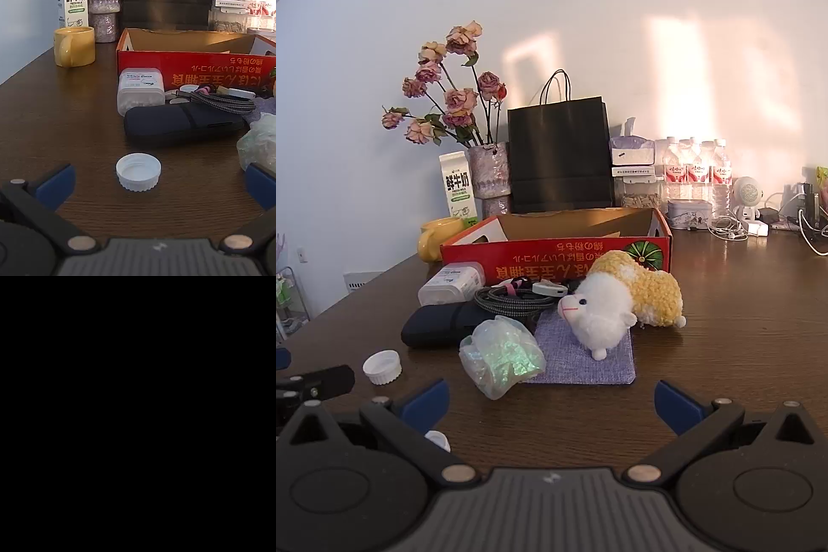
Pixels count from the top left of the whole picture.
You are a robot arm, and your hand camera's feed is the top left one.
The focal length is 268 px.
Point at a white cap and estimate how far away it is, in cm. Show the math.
Location: (138, 170)
Edge pixels: (116, 172), (160, 172)
Size in pixels = 160 - 116 = 44 px
Actual size ~ 4.0 cm
Depth = focal length * actual size / size in pixels = 268 * 4.0 / 44 = 24.4 cm
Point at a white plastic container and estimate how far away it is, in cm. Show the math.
Location: (140, 90)
Edge pixels: (117, 93), (163, 86)
Size in pixels = sqrt((163 - 117)**2 + (93 - 86)**2) = 47 px
Actual size ~ 6.2 cm
Depth = focal length * actual size / size in pixels = 268 * 6.2 / 47 = 35.4 cm
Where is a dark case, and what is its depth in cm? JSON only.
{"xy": [180, 123], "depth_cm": 29.4}
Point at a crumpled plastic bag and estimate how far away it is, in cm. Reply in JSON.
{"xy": [268, 142], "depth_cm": 22.4}
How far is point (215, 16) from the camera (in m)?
0.759
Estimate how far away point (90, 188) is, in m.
0.230
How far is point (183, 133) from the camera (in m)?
0.288
